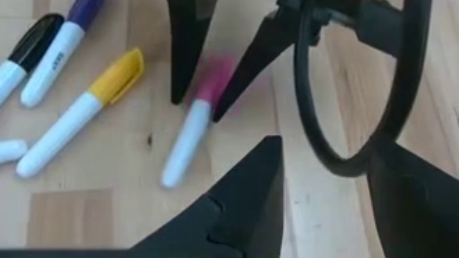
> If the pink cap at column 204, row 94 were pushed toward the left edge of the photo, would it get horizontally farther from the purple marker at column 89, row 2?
No.
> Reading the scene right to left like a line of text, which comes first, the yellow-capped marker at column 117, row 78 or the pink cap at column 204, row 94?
The pink cap.
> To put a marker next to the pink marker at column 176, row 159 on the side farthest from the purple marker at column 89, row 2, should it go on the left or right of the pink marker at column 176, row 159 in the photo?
Right.
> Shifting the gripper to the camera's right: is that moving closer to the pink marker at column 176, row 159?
No.
